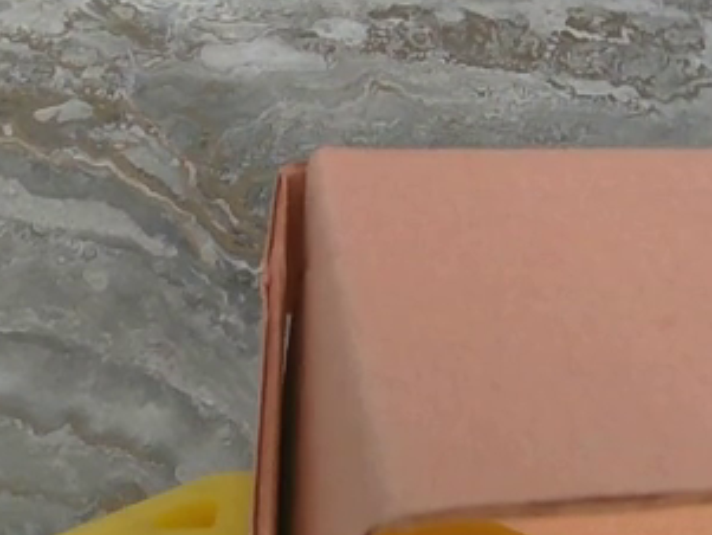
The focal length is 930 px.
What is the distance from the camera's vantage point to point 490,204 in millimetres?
71

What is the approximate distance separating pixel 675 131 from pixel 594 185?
0.241 meters

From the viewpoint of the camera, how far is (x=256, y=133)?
0.878 feet

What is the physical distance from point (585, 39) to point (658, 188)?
10.17 inches

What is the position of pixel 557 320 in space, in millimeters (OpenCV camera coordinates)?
(13, 3, 61)

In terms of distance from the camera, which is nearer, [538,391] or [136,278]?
[538,391]

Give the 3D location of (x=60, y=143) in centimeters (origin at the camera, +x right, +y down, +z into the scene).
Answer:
(-8.3, -3.5, 25.3)

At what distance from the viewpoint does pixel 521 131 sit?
0.287 metres

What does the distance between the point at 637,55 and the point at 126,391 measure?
0.672 ft

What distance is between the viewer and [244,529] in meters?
0.077

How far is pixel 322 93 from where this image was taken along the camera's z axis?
28.2 cm

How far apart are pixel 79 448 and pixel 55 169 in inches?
3.18

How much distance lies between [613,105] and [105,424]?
187 mm

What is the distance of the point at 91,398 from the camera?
0.214 meters

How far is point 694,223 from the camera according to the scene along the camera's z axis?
0.071m

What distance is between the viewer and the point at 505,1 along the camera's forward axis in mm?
321

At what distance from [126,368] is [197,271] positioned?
32 mm

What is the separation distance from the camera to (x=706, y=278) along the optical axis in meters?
0.066

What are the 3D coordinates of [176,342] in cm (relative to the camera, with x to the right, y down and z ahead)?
(-4.4, 1.8, 22.6)
